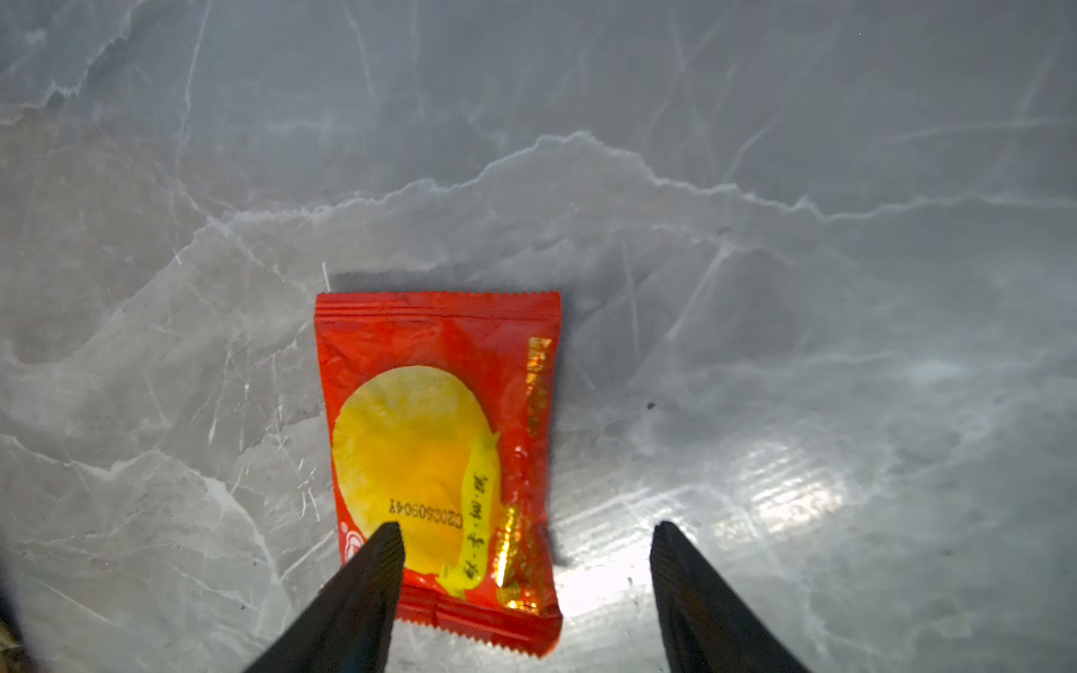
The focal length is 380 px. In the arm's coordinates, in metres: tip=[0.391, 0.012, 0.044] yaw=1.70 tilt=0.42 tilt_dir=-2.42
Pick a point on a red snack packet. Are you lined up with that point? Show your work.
Red snack packet: at (435, 365)
Spot straight below the gripper: (544, 501)
Offset right in the image: about -0.034 m
Offset up in the image: about 0.038 m
Image right, in the arm's axes = (cos(yaw), sin(yaw)) = (cos(1.70), sin(1.70)) = (-0.129, 0.992)
Image up, in the arm's axes = (-sin(yaw), cos(yaw)) = (-0.992, -0.129)
Move = offset right * image right + offset up * image up = -0.034 * (-0.129, 0.992) + 0.038 * (-0.992, -0.129) = (-0.033, -0.039) m
New position = tip + move = (0.391, 0.012) + (-0.033, -0.039) = (0.358, -0.027) m
Length of the move = sqrt((-0.033)^2 + (-0.039)^2) = 0.051 m
Lined up (within 0.02 m)? 0.051 >= 0.02, so no
